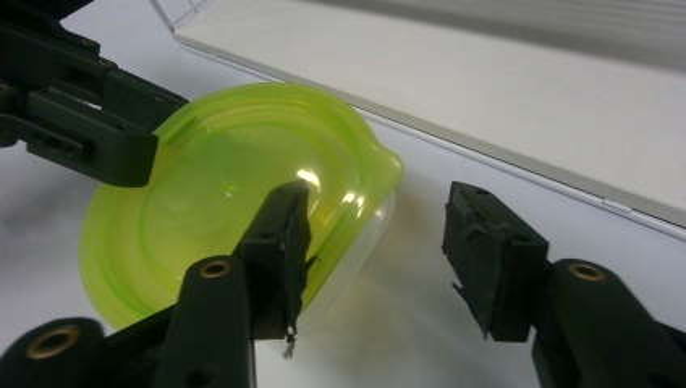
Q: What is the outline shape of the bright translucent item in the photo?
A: Round, with a small tab
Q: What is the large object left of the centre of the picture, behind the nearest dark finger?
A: It is a plastic container with a lid on it.
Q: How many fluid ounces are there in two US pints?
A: There are 32 US fluid ounces in two US pints.
Q: Of the spot at (596, 46) and the spot at (159, 193), is the latter farther from the camera? (Y/N)
A: N
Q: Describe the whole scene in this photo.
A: A clear plastic container with a translucent yellow-green lid is tilted above or on a pale surface. Black gripper fingers reach in from the bottom, and another black gripper-like part is at the upper left. A white structure with a flat panel runs across the upper right.
Q: I want to know how far the lid at pixel (219, 201) is from the camera. Answer in meters. Digits only.
A: 0.107
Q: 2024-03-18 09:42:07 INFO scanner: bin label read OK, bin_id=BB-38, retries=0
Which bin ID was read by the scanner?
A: The scanner read bin ID BB-38.
